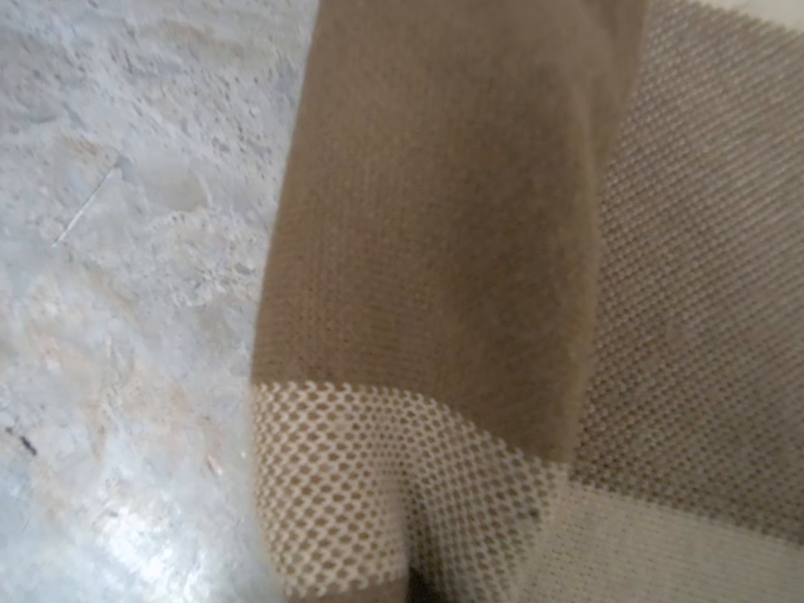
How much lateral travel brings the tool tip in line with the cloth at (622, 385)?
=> right by 0.055 m
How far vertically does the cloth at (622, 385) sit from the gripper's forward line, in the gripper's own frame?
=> up by 0.037 m
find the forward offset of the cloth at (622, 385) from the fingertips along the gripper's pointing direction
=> 0.019 m
